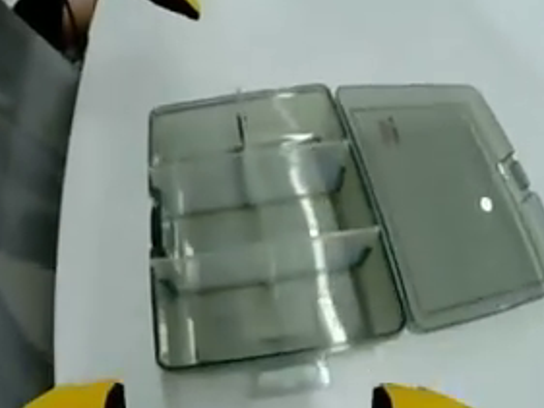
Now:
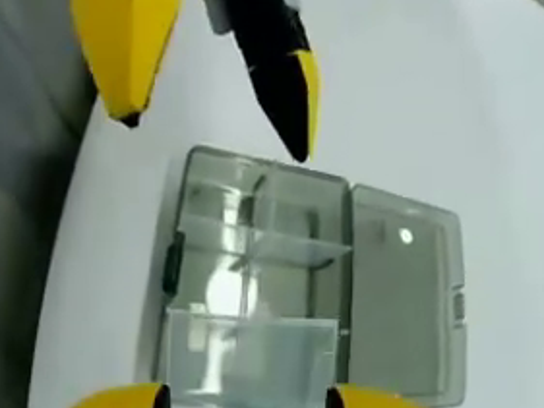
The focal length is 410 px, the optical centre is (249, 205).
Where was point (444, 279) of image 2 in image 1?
[486, 152]
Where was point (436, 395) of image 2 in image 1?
[536, 284]
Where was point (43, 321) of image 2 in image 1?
[57, 335]
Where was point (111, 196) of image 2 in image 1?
[100, 196]
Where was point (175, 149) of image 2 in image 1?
hidden
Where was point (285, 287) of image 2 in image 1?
[305, 221]
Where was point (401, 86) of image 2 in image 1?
[369, 5]
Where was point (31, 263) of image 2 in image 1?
[40, 284]
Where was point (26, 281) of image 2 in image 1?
[36, 302]
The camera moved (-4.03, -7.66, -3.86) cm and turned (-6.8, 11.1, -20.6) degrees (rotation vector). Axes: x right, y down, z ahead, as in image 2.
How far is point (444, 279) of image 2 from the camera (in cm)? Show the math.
Match in image 1: (486, 152)
Lens distortion: too large to triangulate
Depth by eye ≈ 30.6 cm
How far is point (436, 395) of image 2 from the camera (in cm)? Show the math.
Match in image 1: (536, 284)
Lens distortion: too large to triangulate
Depth by eye ≈ 26.5 cm
